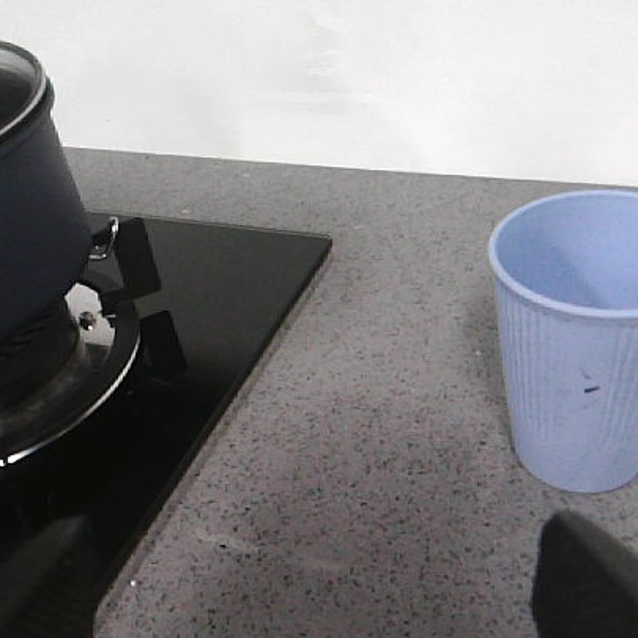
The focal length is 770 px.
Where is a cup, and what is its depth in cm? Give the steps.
Position in the image: (608, 274)
Edges: (520, 461), (636, 192)
Apparent size = sqrt((636 - 520)^2 + (461 - 192)^2) = 293 px
Physical size: about 12.2 cm
Distance from the camera = focal length * physical size / apparent size = 770 * 12.2 / 293 = 32.1 cm
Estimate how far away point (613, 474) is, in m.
0.323
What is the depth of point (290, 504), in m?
0.350
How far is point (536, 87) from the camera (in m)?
0.499
